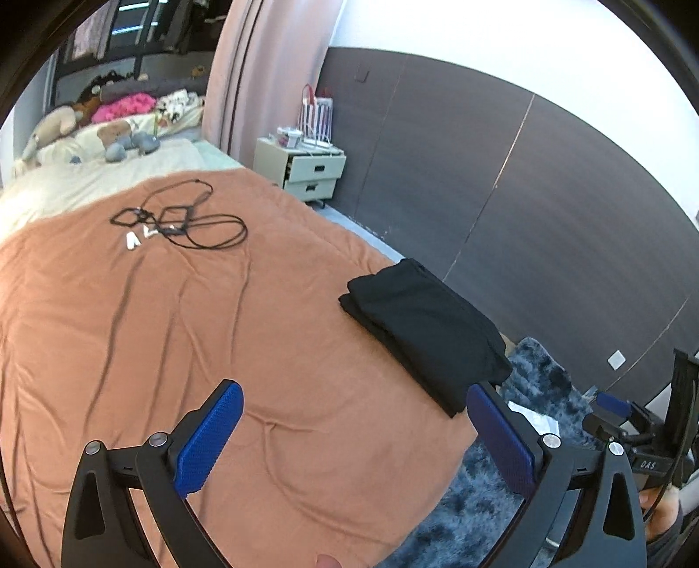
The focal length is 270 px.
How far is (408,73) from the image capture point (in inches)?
40.65

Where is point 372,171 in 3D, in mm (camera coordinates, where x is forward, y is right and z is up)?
(1404, 126, 619)

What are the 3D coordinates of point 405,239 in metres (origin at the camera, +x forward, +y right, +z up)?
(1.424, 0.298, 0.240)

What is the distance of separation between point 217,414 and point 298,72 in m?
1.701

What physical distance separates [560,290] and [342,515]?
120.5 cm

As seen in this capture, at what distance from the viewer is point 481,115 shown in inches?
35.92

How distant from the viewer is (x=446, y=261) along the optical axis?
4.259 ft

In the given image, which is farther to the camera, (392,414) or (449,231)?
(449,231)

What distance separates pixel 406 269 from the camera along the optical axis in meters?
0.511

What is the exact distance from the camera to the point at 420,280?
50.1 cm

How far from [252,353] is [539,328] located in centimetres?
125.9

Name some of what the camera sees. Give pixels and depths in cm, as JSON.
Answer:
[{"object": "orange blanket", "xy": [183, 331], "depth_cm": 33.9}, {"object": "black pants", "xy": [422, 327], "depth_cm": 42.3}, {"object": "nightstand", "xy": [305, 169], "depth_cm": 133.4}]

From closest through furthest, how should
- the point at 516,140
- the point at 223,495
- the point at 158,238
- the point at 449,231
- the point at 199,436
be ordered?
the point at 199,436 < the point at 223,495 < the point at 158,238 < the point at 516,140 < the point at 449,231

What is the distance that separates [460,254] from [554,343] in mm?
653

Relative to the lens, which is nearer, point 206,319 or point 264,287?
point 206,319

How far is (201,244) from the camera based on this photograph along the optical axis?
47.3 centimetres

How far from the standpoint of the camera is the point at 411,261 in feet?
1.750

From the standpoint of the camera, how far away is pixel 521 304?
3.574ft
